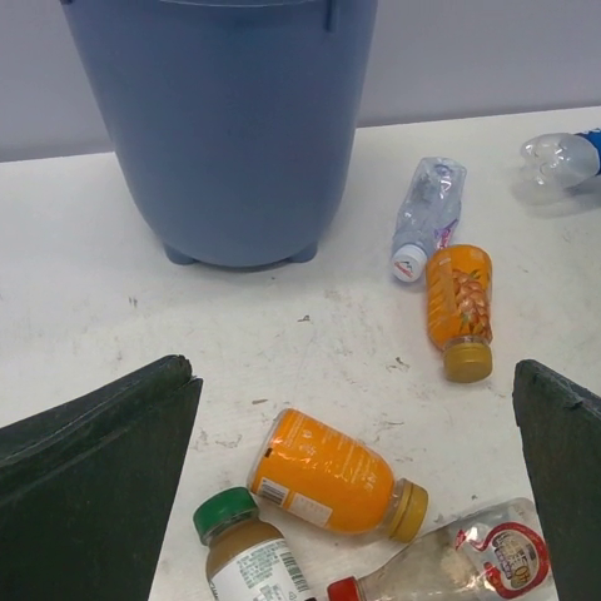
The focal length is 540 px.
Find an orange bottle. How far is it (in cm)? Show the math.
Pixel: (319, 475)
Edge pixels: (264, 446), (420, 527)
Apparent span = √((420 - 264)² + (527 - 446)²) = 176 px
Physical span ≈ 11.7 cm
Distance = focal length · physical span / apparent span = 540 · 11.7 / 176 = 35.9 cm
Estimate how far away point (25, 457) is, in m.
0.079
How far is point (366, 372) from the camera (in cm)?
47.0
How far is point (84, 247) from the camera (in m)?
0.520
